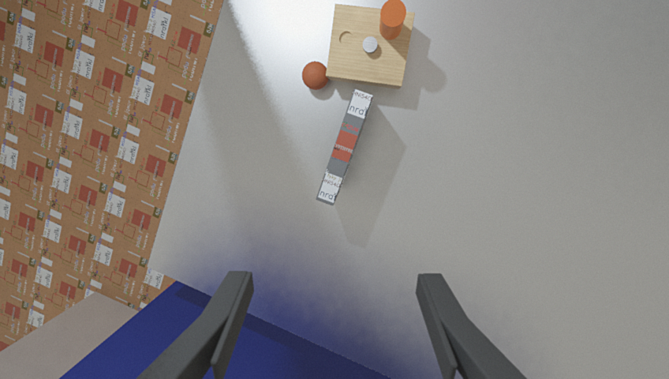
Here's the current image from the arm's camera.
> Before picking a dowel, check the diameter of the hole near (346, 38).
Roughly 2 centimeters.
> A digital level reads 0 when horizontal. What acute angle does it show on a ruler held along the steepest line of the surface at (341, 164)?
Roughly 0 deg.
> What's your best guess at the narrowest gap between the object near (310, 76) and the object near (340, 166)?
Roughly 5 centimeters.
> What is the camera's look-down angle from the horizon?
Roughly 75 deg.
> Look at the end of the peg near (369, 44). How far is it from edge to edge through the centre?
Roughly 2 centimeters.
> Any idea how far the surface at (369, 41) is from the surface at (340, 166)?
Roughly 16 centimeters.
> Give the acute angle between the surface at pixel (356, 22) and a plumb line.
Roughly 90 deg.
